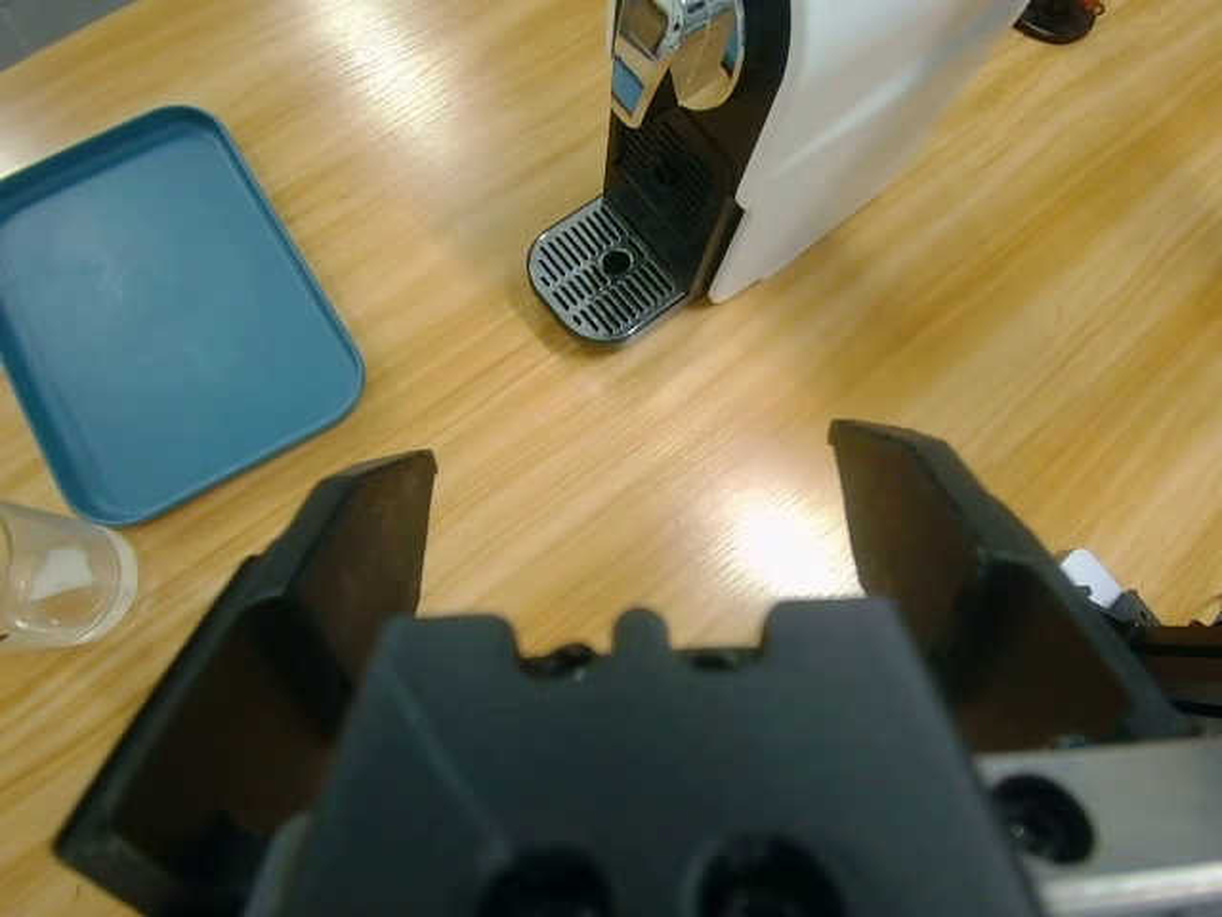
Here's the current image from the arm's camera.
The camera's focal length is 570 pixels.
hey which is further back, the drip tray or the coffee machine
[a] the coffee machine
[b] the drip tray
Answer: b
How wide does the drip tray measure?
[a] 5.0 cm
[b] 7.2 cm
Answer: b
